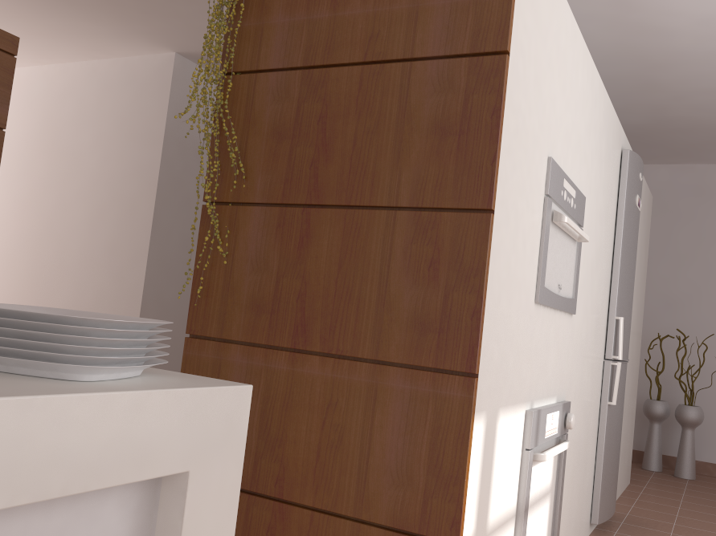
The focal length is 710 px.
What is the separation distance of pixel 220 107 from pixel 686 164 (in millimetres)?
4975

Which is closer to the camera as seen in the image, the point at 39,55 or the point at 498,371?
the point at 498,371

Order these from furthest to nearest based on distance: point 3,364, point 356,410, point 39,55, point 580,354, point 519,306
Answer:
1. point 39,55
2. point 580,354
3. point 519,306
4. point 356,410
5. point 3,364

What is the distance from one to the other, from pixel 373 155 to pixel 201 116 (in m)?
3.27

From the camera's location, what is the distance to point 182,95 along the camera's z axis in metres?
4.71

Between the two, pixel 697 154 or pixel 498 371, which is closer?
pixel 498 371

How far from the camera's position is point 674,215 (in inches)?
233

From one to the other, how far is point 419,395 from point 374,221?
1.53 ft

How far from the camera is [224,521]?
92 centimetres

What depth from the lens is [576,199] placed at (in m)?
2.58

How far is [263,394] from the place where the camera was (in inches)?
77.5

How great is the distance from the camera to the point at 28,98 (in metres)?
5.24

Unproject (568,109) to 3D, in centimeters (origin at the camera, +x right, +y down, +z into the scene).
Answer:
(72, -54, 242)

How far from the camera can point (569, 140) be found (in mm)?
2460

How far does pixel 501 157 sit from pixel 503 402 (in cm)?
66

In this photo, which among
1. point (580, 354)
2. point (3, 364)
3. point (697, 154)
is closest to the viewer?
point (3, 364)

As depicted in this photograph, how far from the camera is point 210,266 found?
82.9 inches

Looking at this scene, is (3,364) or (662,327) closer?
(3,364)

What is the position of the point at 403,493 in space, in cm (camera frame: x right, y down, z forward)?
(11, 55, 175)

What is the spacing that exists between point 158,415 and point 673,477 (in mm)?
5371

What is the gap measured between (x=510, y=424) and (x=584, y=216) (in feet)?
3.66

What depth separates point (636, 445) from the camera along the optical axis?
231 inches

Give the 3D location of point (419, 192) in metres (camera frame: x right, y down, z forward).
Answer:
(0.16, -0.19, 1.82)
